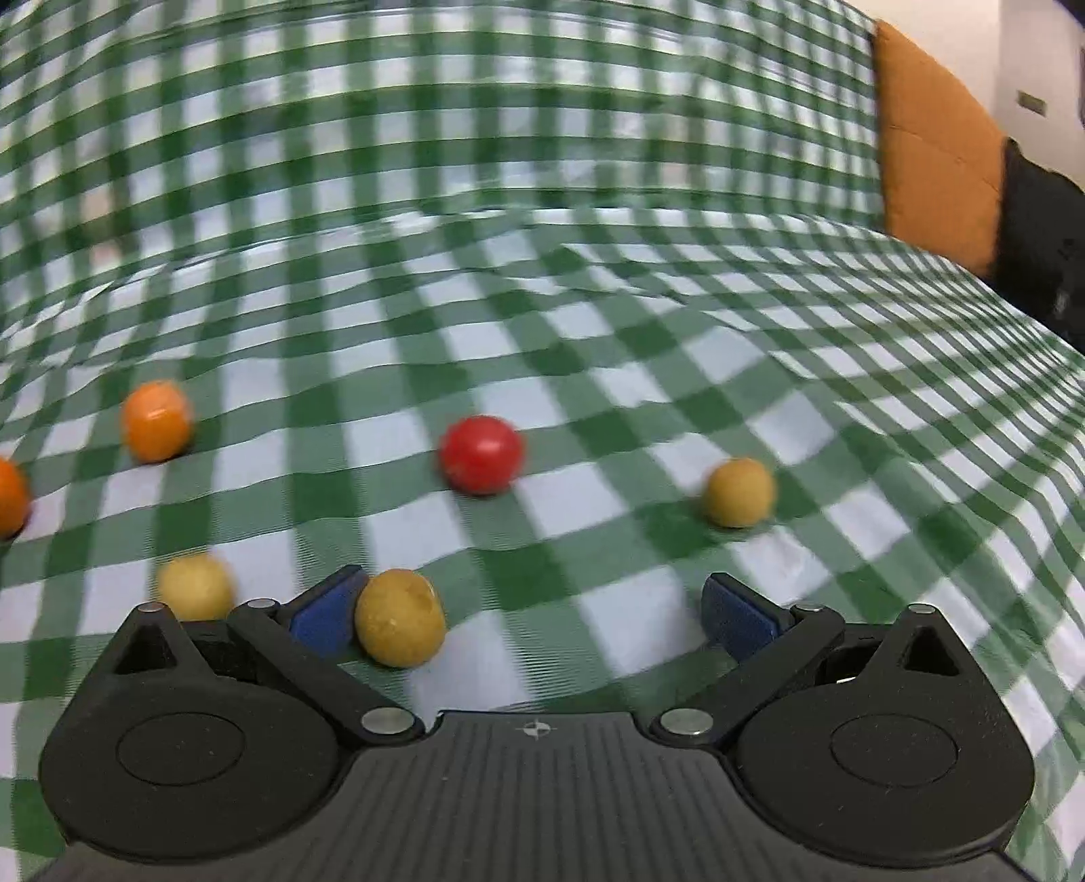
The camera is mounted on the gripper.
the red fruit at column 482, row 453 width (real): 31 mm
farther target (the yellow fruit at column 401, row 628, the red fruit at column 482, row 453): the red fruit
